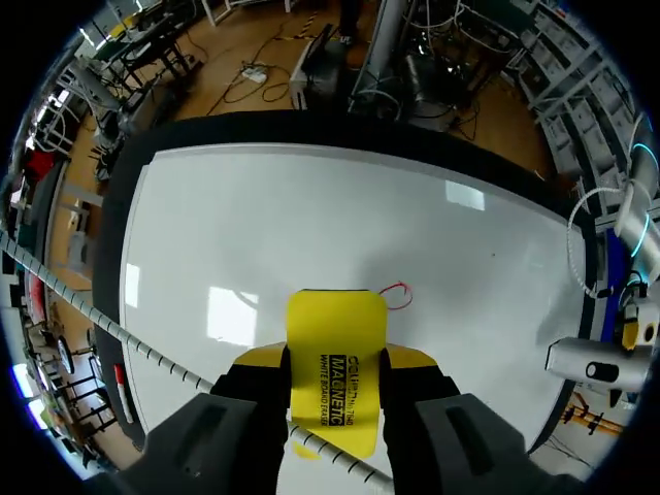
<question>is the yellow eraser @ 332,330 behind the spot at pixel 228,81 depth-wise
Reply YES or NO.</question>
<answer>NO.</answer>
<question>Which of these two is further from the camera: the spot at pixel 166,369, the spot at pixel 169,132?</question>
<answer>spot at pixel 169,132</answer>
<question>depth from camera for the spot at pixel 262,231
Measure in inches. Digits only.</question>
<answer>8.7</answer>
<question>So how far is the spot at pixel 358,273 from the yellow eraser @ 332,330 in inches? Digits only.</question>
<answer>5.1</answer>
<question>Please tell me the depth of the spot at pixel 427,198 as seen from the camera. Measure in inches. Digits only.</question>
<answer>9.1</answer>
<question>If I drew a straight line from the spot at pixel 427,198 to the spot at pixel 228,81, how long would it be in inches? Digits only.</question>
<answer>70.4</answer>
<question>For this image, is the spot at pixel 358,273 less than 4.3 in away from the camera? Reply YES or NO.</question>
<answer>NO.</answer>
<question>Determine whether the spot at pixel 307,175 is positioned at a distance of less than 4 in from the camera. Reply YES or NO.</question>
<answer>NO.</answer>
